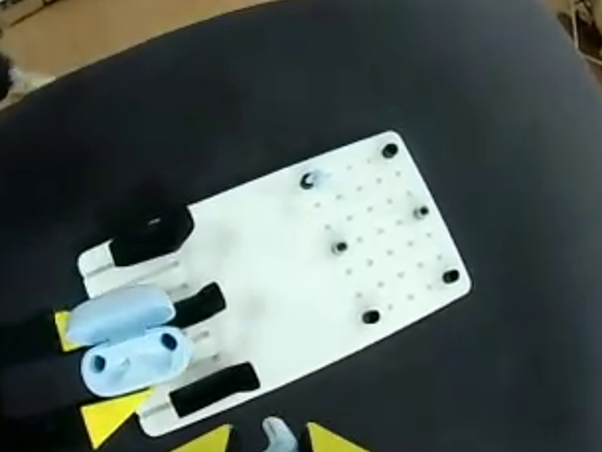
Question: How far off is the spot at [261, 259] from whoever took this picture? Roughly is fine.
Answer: 0.32 meters

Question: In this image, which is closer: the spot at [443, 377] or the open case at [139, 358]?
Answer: the open case at [139, 358]

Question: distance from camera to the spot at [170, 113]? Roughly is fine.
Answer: 0.36 meters

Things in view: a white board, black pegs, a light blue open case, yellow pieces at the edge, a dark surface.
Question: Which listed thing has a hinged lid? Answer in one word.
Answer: Case

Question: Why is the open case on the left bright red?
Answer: The open case is not red; it is light blue.

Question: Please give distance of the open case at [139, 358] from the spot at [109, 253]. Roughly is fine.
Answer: 0.18 meters

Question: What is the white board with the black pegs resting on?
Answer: A dark, black surface

